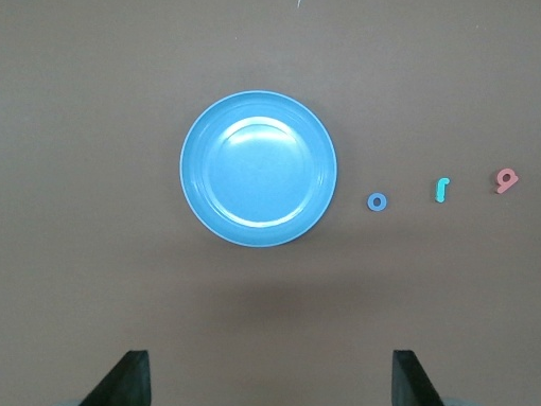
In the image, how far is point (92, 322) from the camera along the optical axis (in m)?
0.583

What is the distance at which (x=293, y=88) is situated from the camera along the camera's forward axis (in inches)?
20.77

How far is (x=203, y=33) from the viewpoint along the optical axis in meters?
0.525

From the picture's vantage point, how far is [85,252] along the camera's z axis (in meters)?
0.570

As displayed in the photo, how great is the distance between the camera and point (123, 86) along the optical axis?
0.539 m

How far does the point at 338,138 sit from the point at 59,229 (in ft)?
1.285

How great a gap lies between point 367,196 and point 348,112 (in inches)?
4.43

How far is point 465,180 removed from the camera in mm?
530

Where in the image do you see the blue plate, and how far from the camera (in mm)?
(258, 168), 539 mm

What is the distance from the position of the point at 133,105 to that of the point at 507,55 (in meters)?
0.487

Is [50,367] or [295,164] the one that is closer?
[295,164]

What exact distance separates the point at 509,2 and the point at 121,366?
59.0 centimetres

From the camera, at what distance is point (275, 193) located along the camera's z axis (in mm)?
542

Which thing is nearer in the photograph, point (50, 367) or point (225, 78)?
point (225, 78)

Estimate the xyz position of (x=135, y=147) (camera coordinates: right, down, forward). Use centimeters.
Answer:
(-17.6, -7.2, 54.9)

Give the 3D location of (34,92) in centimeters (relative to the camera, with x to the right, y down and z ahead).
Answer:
(-30.2, -14.2, 54.6)

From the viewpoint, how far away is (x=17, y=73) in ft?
1.786
